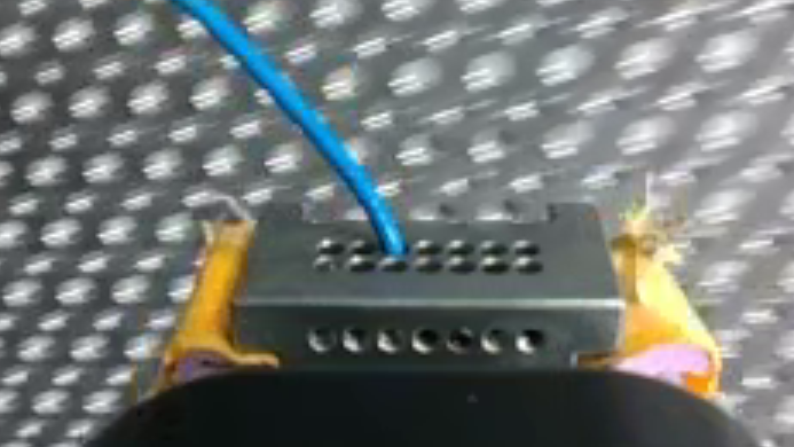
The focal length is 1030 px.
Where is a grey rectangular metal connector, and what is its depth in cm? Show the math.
Location: (500, 297)
Endpoints: (242, 285), (616, 285)
Span in the image = 616 - 242 = 374 px
Real span ≈ 4.3 cm
Distance from the camera = focal length × real span / span in the image = 1030 × 4.3 / 374 = 11.8 cm
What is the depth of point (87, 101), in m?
0.306
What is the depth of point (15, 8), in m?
0.302
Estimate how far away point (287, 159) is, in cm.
29.6
